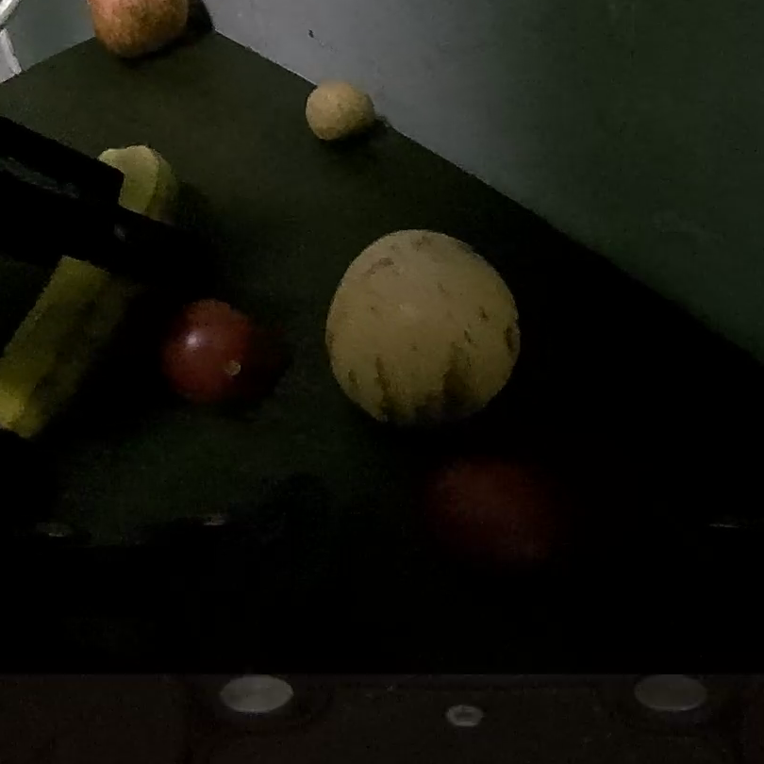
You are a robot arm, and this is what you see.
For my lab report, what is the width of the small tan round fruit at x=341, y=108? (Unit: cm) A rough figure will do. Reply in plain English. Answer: Side to side, the width of the small tan round fruit at x=341, y=108 is about 3 cm.
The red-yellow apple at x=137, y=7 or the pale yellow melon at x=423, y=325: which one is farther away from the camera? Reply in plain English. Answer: Of the red-yellow apple at x=137, y=7 and the pale yellow melon at x=423, y=325, the camera is farther from the red-yellow apple.
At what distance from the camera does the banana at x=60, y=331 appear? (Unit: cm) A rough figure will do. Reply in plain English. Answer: In camera coordinates, the banana at x=60, y=331 has a depth of 18 cm.
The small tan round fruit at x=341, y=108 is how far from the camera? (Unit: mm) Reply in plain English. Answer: Seen from the camera, the small tan round fruit at x=341, y=108 lies at a depth of 281 mm.
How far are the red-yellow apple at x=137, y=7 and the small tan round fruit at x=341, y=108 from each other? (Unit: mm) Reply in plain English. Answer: The real-world distance between the red-yellow apple at x=137, y=7 and the small tan round fruit at x=341, y=108 is approximately 173 mm.
